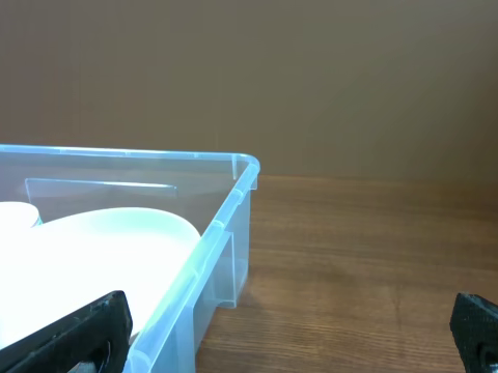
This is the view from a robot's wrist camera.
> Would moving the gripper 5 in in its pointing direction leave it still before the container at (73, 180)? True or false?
true
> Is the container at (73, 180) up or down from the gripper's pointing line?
down
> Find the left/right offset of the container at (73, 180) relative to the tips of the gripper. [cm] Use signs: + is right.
-26.4
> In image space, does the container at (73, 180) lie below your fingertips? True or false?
false
